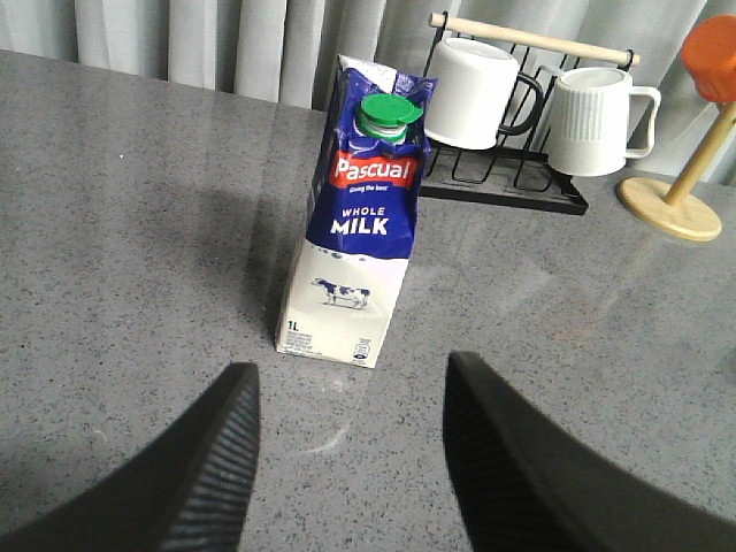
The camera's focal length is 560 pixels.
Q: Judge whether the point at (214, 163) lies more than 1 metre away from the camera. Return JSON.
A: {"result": false}
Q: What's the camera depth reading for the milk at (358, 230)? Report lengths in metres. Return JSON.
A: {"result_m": 0.338}
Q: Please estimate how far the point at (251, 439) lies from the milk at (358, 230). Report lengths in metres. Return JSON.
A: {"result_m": 0.235}
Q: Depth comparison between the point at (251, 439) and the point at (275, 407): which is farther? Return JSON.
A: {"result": "point at (275, 407)"}
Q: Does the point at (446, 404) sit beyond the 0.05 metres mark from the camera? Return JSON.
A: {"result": true}
